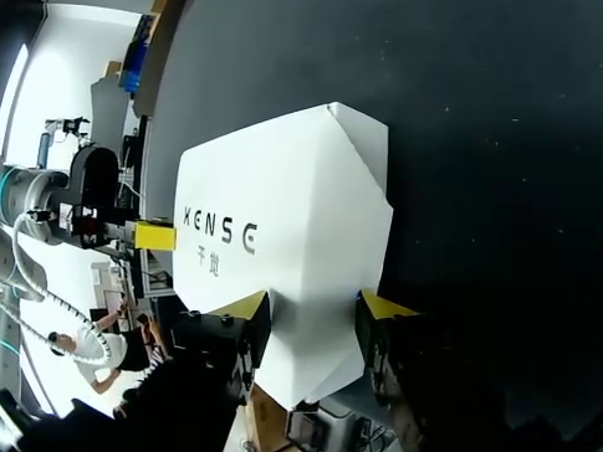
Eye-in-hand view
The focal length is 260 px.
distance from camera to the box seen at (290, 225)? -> Approx. 110 millimetres.
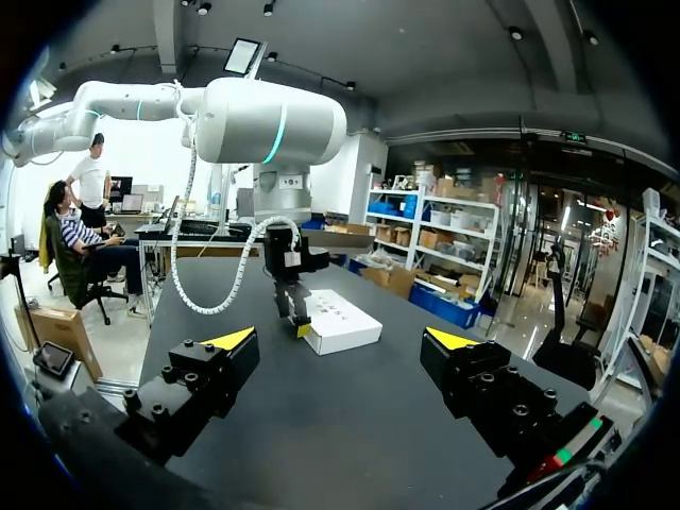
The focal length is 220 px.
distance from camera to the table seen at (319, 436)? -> Approx. 192 millimetres.
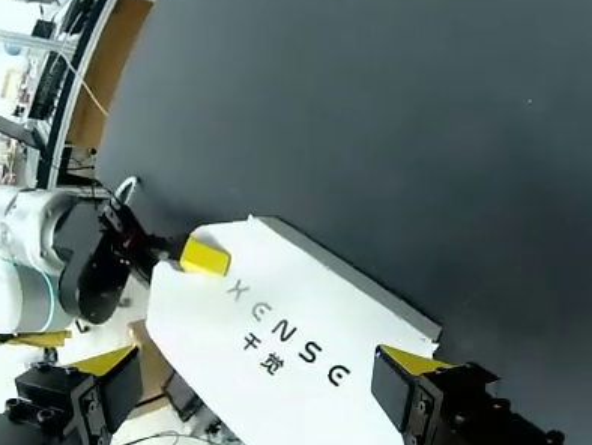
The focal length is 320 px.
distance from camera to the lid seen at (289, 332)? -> Approx. 228 millimetres.
